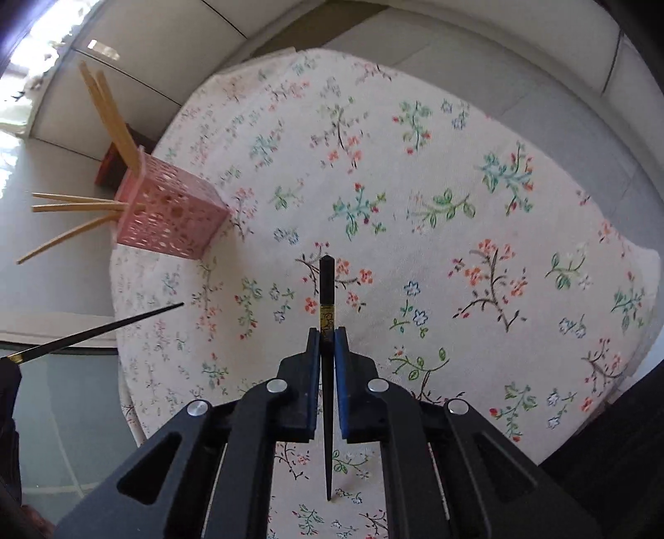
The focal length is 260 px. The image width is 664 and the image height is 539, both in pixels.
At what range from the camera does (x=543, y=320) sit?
4.41 inches

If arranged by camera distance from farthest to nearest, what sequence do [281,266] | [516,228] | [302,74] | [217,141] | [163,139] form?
[163,139], [217,141], [302,74], [281,266], [516,228]

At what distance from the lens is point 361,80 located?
19.1 cm

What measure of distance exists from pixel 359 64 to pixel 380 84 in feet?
0.155

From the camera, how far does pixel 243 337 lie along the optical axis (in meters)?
0.212

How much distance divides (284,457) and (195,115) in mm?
470

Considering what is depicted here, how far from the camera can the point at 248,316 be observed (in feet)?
0.693

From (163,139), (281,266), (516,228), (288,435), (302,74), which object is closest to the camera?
(288,435)

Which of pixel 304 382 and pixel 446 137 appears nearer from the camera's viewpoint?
pixel 304 382

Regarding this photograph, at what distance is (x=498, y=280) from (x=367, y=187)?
0.111 metres

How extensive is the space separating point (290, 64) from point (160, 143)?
0.916 ft

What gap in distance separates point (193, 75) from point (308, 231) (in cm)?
109.1

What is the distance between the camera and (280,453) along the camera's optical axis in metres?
0.180

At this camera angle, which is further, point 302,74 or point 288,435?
point 302,74

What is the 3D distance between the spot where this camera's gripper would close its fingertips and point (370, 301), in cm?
4.9

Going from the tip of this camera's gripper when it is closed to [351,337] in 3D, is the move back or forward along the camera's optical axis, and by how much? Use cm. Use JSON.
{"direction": "forward", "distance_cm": 3.9}

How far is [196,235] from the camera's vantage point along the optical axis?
23.3 cm

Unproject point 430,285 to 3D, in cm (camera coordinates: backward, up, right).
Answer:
(-14.9, -0.7, 6.4)

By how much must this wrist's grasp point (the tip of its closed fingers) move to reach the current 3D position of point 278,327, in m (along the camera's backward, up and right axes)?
(-0.066, -0.005, -0.039)

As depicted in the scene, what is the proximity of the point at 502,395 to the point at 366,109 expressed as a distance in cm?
23.9

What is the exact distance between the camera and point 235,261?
227 millimetres

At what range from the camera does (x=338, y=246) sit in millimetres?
181

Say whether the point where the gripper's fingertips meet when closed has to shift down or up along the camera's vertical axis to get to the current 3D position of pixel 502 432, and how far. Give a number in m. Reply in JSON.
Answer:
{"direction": "down", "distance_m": 0.065}

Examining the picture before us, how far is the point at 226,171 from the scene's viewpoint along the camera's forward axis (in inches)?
10.07

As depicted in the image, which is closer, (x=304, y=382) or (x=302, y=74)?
(x=304, y=382)

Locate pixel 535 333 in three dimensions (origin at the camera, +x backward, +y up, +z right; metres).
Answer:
(-0.114, -0.036, 0.126)

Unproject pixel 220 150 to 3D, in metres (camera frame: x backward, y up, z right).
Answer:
(-0.271, 0.153, -0.133)
